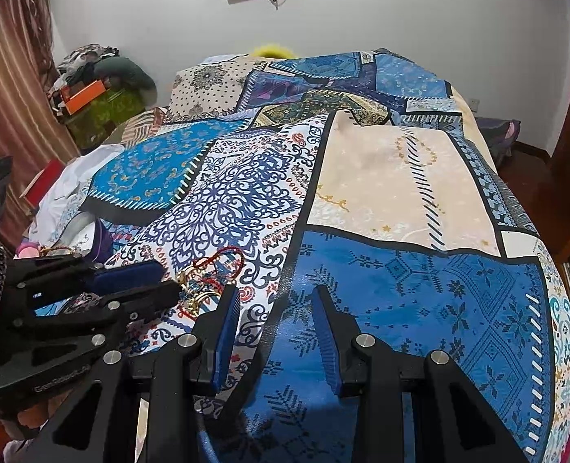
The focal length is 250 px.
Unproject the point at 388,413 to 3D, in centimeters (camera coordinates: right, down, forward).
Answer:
(2.7, 4.6, 4.8)

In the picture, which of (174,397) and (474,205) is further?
(474,205)

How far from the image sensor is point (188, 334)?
0.075m

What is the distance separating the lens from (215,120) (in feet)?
1.451

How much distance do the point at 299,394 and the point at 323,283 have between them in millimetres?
65

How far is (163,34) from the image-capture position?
108.1 centimetres

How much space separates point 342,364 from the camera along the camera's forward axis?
7.2 centimetres

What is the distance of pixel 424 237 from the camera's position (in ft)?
0.543

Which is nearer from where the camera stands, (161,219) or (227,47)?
(161,219)

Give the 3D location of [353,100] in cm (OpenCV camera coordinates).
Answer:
(12.9, -24.1, 41.0)

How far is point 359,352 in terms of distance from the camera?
0.075m

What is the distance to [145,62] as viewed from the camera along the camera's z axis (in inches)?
48.58

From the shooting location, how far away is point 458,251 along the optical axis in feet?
0.502

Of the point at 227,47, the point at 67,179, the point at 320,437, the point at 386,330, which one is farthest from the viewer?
the point at 227,47

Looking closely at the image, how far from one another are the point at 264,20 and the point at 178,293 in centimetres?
147.0

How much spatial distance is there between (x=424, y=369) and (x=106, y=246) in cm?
28.4

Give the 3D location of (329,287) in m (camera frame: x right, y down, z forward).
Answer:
(0.025, 0.031, 0.137)

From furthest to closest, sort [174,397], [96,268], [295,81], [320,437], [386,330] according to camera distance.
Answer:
[295,81], [96,268], [386,330], [320,437], [174,397]

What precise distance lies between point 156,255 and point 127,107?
5.718 feet

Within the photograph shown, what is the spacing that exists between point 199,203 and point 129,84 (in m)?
1.747

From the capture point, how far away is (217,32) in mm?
1087

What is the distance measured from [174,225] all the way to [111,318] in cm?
9.8

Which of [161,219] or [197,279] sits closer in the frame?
[197,279]
